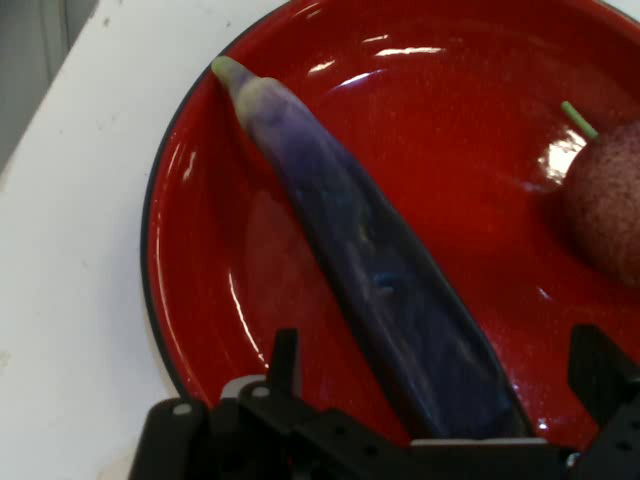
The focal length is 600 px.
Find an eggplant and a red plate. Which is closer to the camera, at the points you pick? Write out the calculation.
Eggplant: at (349, 220), depth ~ 21.9 cm
Red plate: at (450, 119), depth ~ 28.3 cm
Compare the depths: 21.9 < 28.3
Answer: eggplant
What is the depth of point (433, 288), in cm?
21.0
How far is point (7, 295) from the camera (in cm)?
27.0
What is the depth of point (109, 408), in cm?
25.1
